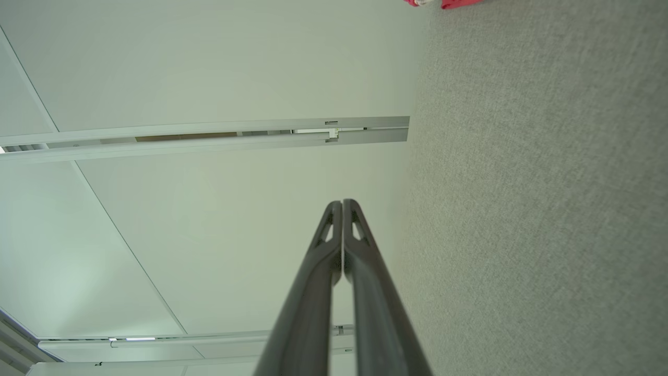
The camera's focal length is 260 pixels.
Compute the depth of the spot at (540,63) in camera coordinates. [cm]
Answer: 14.8
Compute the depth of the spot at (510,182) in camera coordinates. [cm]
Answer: 17.8
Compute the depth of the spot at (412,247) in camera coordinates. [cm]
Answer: 38.4
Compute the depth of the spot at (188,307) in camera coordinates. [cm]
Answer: 117.2
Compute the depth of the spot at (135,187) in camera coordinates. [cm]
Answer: 81.5
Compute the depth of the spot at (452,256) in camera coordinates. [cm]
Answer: 26.2
